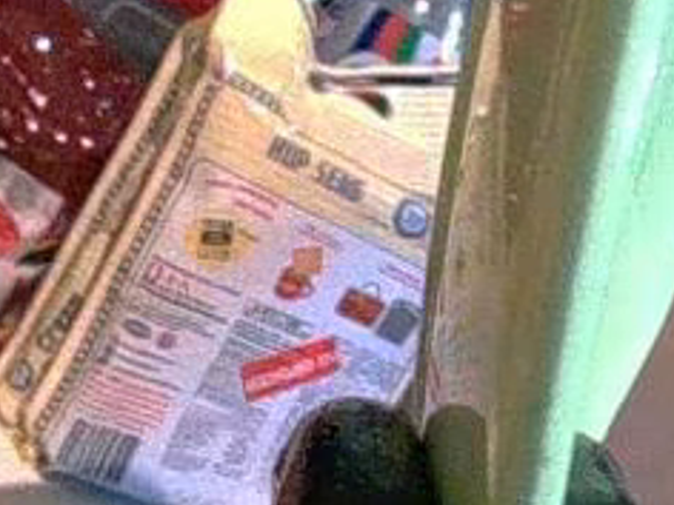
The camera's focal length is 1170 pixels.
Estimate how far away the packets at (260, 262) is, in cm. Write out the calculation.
True size: about 18.5 cm
Edges: (133, 496), (353, 93)
Apparent size = sqrt((353 - 133)^2 + (496 - 93)^2) = 459 px
Distance = focal length * true size / apparent size = 1170 * 18.5 / 459 = 47.2 cm
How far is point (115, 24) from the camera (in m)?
0.521
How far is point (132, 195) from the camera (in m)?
0.448
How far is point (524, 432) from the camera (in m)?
0.065
